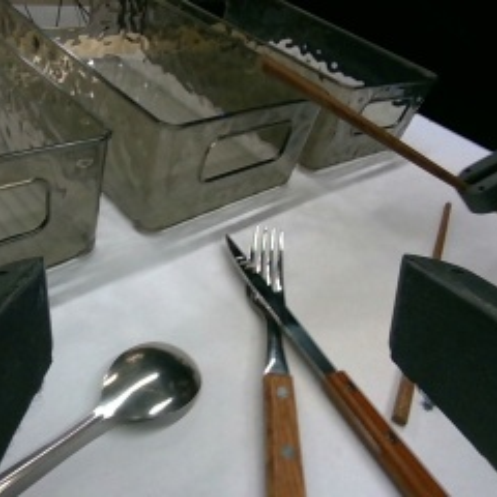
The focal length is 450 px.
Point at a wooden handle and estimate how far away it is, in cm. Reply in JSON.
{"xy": [276, 398], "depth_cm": 19.9}
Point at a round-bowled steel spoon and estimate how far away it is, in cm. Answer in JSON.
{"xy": [152, 386], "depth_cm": 20.2}
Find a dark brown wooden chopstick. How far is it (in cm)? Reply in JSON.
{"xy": [404, 411], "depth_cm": 21.7}
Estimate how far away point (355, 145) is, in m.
0.399
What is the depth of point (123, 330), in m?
0.225
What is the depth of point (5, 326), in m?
0.076
